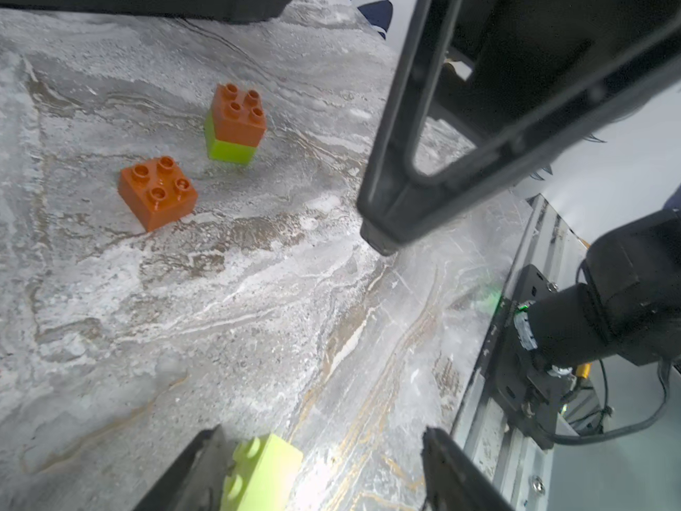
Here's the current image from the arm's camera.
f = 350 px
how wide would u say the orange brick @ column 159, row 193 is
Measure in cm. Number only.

3.4

